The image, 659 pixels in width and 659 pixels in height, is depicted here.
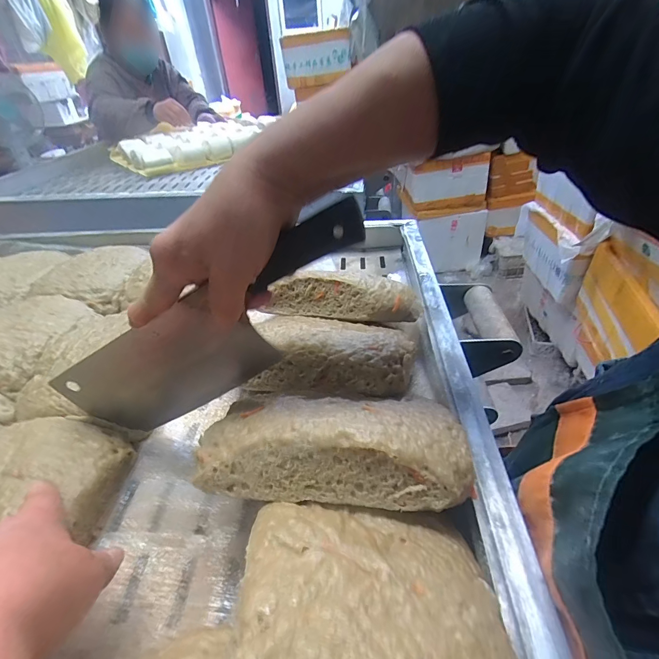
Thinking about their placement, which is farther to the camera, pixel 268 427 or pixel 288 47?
pixel 288 47

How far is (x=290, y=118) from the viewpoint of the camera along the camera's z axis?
8.17 inches

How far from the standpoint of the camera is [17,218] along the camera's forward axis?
0.874m

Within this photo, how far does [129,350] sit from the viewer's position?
292 millimetres

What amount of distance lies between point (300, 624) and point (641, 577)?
15.7 cm

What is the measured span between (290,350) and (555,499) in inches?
8.09

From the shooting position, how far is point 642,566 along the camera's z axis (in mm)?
168

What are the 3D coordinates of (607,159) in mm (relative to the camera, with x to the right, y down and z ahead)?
(148, -90, 195)

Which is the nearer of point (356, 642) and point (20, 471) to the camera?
point (356, 642)

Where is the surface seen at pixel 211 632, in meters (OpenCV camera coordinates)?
(-0.060, 0.155, 0.187)

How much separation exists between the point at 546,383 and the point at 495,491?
1.780 metres

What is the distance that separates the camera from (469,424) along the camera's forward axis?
0.932ft

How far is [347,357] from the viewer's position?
0.297 meters

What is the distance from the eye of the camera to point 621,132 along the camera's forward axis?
7.37 inches

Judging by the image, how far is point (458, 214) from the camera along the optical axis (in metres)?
2.430

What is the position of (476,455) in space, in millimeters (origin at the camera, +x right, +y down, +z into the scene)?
(105, 90, 261)

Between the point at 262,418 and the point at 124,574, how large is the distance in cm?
15.0

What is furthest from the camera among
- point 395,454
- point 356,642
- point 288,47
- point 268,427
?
point 288,47

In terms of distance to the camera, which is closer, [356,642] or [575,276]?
[356,642]

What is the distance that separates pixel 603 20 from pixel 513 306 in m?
2.328

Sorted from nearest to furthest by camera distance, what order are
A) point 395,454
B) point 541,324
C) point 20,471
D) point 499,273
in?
1. point 395,454
2. point 20,471
3. point 541,324
4. point 499,273

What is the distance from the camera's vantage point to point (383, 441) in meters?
0.215

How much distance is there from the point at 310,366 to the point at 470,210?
2.451m
